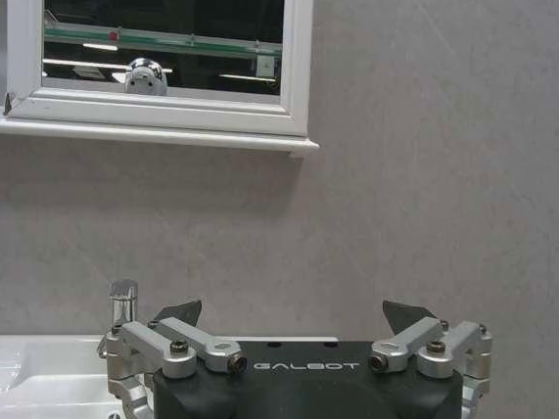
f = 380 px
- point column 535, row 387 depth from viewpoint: 86.3 centimetres
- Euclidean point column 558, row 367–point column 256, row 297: 71.8 centimetres
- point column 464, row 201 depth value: 82.0 centimetres
